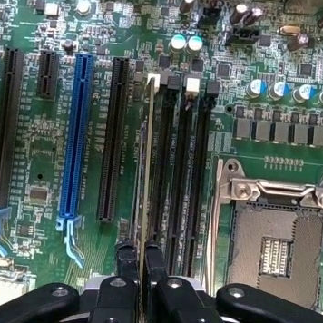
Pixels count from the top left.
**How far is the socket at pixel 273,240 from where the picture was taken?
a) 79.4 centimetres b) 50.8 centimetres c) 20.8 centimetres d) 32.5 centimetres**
c

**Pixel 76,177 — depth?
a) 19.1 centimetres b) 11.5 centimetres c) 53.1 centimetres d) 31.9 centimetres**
a

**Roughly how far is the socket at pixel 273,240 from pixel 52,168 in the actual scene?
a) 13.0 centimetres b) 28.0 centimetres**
a

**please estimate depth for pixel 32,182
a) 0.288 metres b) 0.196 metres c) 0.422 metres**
b

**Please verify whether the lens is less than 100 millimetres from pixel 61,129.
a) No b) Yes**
a

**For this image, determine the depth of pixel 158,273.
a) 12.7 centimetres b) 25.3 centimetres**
a

